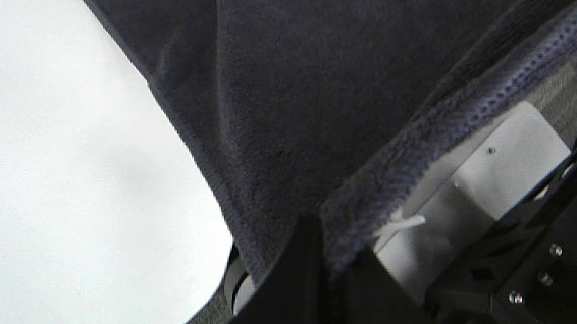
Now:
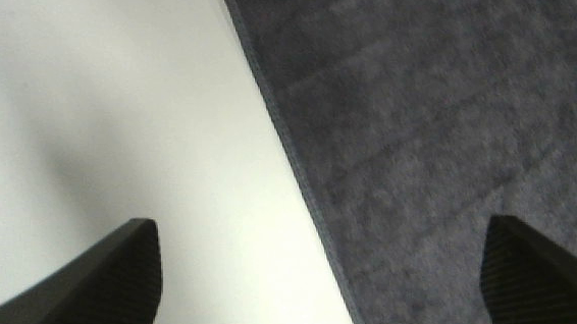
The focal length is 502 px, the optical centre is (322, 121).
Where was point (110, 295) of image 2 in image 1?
on the gripper
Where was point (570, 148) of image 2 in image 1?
out of view
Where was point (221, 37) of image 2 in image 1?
out of view
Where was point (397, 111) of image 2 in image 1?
out of view
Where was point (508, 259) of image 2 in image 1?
on the gripper
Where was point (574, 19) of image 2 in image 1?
out of view
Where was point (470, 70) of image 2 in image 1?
out of view
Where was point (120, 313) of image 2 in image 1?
on the gripper
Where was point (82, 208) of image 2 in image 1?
out of view
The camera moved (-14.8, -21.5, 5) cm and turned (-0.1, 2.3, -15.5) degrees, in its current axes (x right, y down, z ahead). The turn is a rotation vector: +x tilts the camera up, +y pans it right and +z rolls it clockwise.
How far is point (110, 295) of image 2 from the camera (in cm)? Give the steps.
In image 1: it moves with the camera, so can't triangulate
Depth by eye ≈ 9.3 cm
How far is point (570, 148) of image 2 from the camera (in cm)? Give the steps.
In image 1: out of view, so can't triangulate
Depth by eye ≈ 32.8 cm
